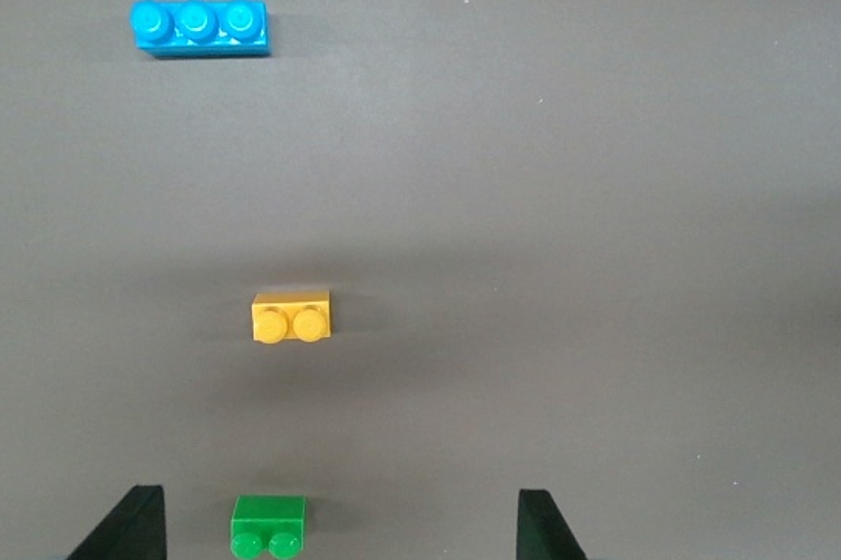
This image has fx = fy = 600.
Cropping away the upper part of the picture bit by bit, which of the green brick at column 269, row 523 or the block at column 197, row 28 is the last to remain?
The green brick
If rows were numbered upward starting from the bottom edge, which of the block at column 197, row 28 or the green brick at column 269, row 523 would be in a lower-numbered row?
The green brick
